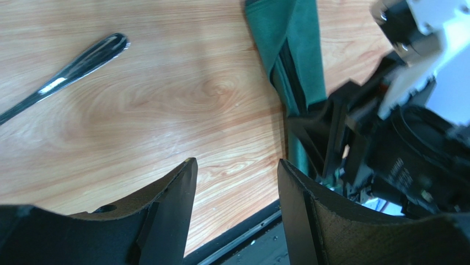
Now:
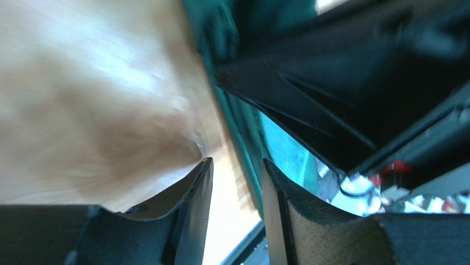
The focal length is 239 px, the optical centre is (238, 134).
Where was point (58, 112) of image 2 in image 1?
[181, 68]
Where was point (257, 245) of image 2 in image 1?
[268, 231]
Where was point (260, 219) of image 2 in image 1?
[271, 201]
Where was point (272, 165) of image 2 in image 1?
on the gripper
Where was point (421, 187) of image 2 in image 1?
moved
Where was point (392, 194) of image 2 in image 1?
moved
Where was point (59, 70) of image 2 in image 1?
[186, 52]
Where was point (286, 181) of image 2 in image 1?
on the gripper
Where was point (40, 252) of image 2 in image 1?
on the gripper
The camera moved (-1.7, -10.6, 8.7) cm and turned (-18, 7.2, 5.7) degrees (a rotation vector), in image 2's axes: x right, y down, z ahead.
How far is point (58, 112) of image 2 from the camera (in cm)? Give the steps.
Same point in image 1: (181, 68)
Lens distortion: small
With the camera's turn undone = (181, 68) rotated by (18, -7.2, -5.7) degrees = (124, -20)
Disparity in y = -20 - 112 = -132 px
Pixels from centre = -20 - 134 = -154 px
Depth = (focal length × move down - pixels from centre × move ahead) / disparity = (239 × (-10.6) - (-154) × 8.7) / (-132) = (-2533.4 - (-1339.8)) / (-132) = -1193.6 / (-132) = 9.0 cm
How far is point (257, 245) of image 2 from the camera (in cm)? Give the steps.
Same point in image 1: (268, 231)
Lens distortion: small
With the camera's turn undone = (268, 231) rotated by (18, -7.2, -5.7) degrees = (242, 149)
Disparity in y = 149 - 245 = -96 px
Pixels from centre = 149 - 134 = 15 px
Depth = (focal length × move down - pixels from centre × move ahead) / disparity = (239 × (-10.6) - 15 × 8.7) / (-96) = (-2533.4 - 130.5) / (-96) = -2663.9 / (-96) = 27.7 cm
